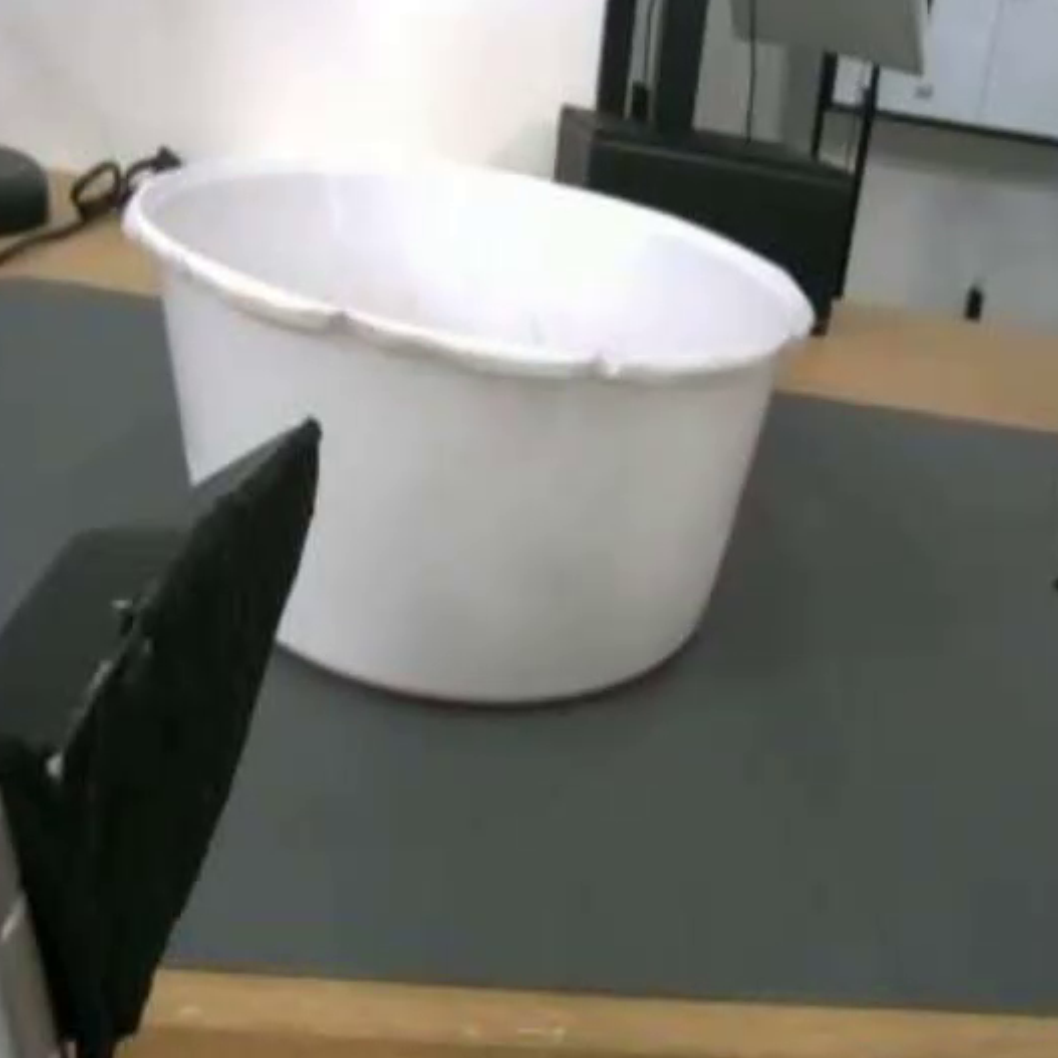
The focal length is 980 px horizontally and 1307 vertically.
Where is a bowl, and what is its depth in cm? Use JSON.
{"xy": [476, 420], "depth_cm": 26.3}
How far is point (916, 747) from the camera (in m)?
0.327
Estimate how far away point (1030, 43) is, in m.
2.787
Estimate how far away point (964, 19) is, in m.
2.755
